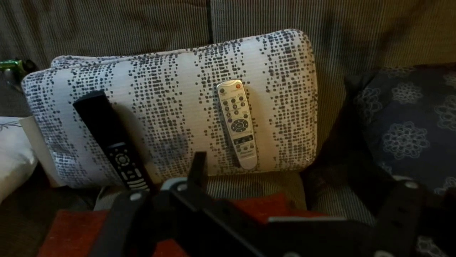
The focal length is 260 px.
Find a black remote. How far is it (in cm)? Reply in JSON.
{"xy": [92, 106], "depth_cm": 44.3}
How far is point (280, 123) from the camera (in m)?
0.476
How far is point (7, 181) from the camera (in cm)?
54.2
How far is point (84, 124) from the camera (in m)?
0.487
